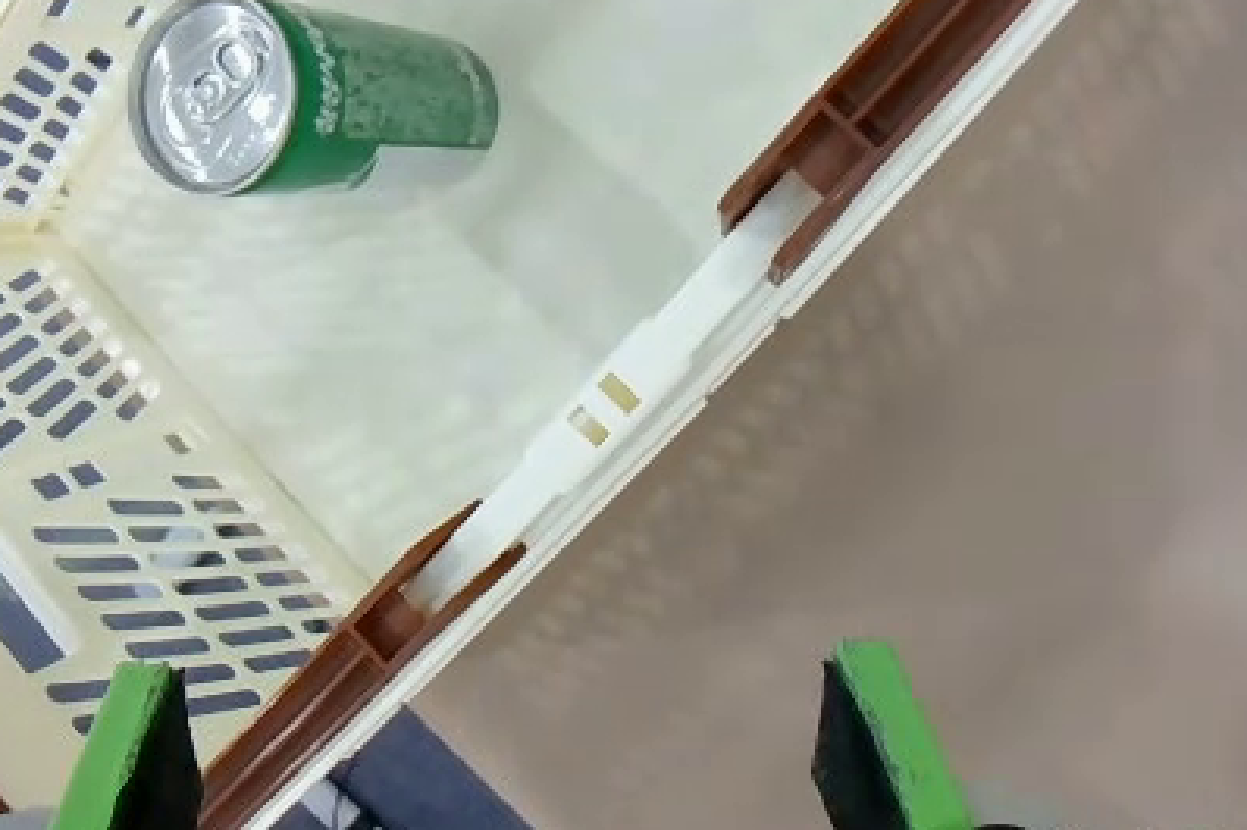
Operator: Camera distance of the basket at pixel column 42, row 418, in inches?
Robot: 14.5 inches from the camera.
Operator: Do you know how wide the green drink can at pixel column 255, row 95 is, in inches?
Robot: Roughly 1.8 inches.
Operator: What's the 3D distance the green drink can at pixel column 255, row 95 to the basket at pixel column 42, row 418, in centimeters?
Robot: Just about 16.5 centimeters.
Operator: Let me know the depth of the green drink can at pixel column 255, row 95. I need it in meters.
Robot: Maybe 0.265 meters.
